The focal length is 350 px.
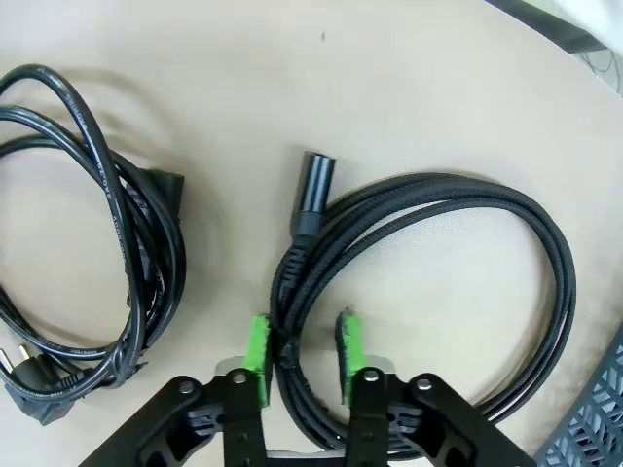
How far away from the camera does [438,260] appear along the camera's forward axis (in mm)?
153

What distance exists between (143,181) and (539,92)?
17.6 centimetres

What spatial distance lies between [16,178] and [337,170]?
16.2 cm

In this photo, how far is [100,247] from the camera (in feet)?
0.480

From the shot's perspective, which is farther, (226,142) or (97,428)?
(97,428)

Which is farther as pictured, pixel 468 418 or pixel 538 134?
pixel 538 134

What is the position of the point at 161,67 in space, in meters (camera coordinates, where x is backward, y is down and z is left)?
(-0.124, -0.071, 0.061)

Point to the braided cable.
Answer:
(562, 272)

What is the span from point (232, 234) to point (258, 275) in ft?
0.070

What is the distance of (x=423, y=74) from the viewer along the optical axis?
0.129 meters

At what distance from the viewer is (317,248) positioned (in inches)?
5.66

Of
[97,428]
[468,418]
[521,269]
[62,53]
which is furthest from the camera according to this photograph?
[97,428]

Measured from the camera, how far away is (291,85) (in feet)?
0.424

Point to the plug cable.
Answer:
[117, 224]

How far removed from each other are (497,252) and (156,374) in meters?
0.186

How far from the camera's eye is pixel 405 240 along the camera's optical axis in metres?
0.150

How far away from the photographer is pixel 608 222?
0.152m

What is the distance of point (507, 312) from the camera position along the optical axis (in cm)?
16.4

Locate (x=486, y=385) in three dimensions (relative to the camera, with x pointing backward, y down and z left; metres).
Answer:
(-0.179, 0.087, -0.104)
